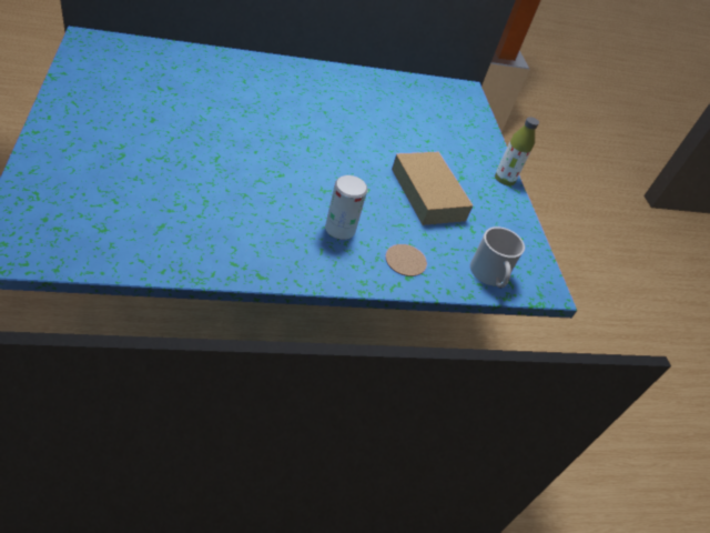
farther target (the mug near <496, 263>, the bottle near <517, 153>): bottle
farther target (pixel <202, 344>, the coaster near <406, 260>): coaster near <406, 260>
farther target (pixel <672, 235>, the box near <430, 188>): pixel <672, 235>
